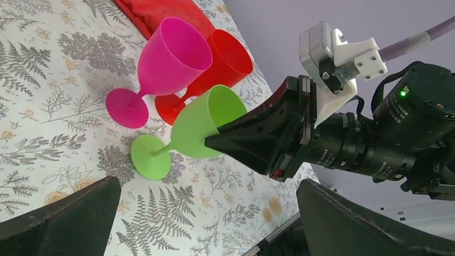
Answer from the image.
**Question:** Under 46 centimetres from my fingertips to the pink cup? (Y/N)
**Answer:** Y

